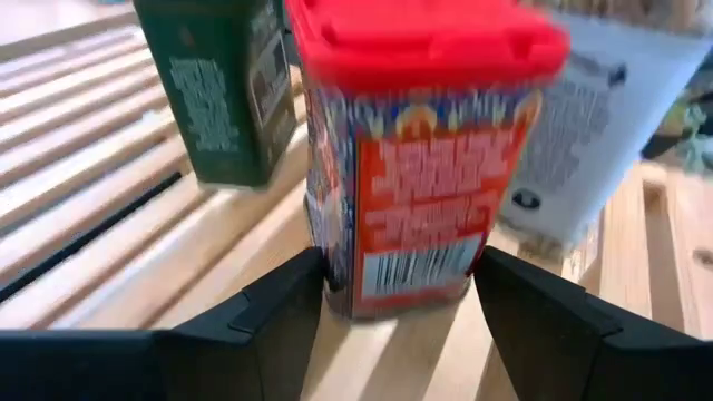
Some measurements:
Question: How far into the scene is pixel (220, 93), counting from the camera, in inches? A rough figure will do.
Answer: 5 in

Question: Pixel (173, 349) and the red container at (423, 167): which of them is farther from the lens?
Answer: the red container at (423, 167)

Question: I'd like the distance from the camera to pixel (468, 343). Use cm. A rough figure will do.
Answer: 11 cm

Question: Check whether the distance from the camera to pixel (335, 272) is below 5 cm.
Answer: no

